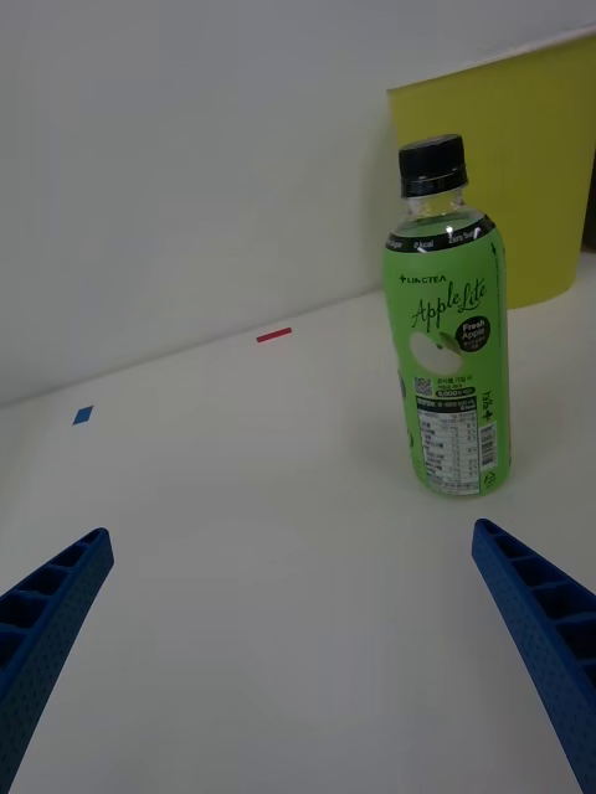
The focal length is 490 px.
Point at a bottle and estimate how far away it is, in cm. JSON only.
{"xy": [443, 279], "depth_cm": 23.5}
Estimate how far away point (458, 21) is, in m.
0.526
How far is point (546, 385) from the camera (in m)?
0.391
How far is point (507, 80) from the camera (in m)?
0.395
